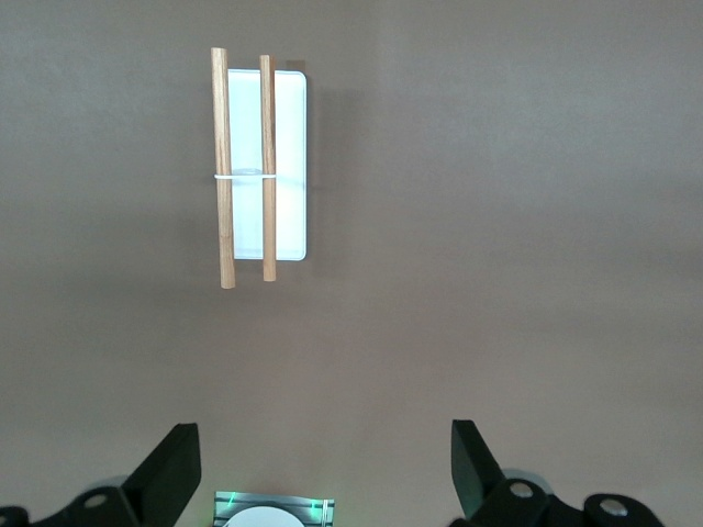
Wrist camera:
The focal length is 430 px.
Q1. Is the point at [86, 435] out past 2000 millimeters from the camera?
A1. nope

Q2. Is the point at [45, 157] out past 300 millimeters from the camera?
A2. yep

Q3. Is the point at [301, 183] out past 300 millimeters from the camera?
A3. yep

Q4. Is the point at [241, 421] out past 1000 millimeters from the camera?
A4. nope

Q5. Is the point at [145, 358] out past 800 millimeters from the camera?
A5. nope

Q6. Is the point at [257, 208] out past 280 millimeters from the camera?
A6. yep

